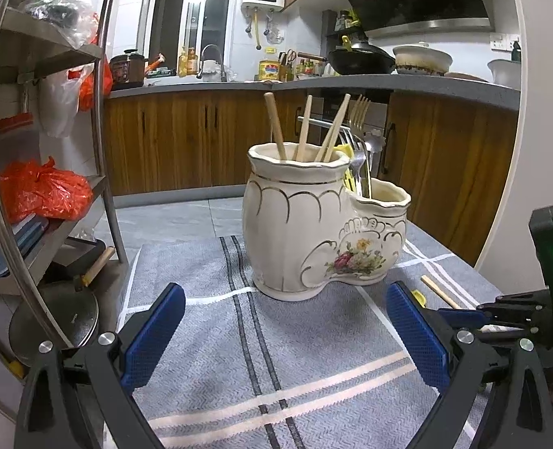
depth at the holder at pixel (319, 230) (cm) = 18.9
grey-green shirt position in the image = Grey-green shirt not found
